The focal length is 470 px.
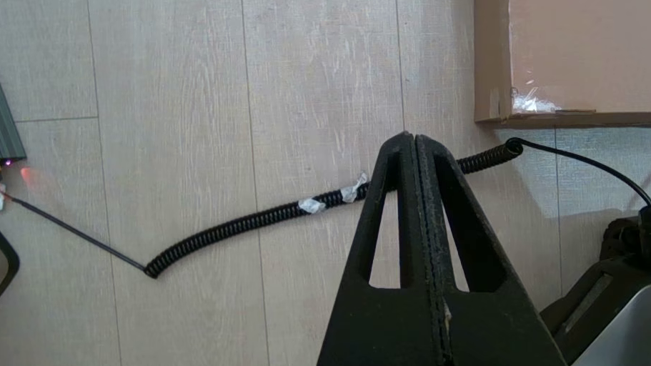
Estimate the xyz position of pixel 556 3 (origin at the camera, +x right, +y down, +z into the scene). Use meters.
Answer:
(0.244, -0.190, 0.459)

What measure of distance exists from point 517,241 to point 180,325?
0.48 metres

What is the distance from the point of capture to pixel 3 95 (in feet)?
2.25

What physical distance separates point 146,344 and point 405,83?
0.52 metres

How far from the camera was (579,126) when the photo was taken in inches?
22.56

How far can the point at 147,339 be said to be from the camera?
26.81 inches

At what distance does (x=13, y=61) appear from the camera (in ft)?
2.24

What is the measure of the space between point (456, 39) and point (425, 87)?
81mm

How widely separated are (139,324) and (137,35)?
0.41m

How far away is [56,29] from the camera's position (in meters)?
0.68

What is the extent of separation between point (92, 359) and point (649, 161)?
2.674 feet

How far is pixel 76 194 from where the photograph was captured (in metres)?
0.69

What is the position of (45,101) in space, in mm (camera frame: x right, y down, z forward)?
(-392, -116, 689)

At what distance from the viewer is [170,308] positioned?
671mm

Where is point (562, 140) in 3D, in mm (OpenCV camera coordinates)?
(322, -58, 597)

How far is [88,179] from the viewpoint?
2.265 feet

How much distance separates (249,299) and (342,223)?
167mm

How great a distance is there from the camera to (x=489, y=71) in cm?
55.5
